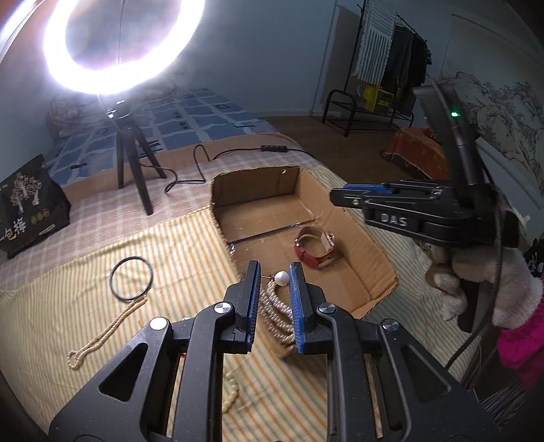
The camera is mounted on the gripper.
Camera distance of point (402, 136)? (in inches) About 50.8 in from the camera.
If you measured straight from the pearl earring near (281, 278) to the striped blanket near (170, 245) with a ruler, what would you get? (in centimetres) Around 16.7 cm, point to point.
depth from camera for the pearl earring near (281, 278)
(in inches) Its depth is about 9.8 in.
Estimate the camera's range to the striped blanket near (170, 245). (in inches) Approximately 11.0 in.
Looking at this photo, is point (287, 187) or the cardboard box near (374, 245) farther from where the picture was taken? Farther: point (287, 187)
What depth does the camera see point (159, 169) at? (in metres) Somewhere near 0.388 m.
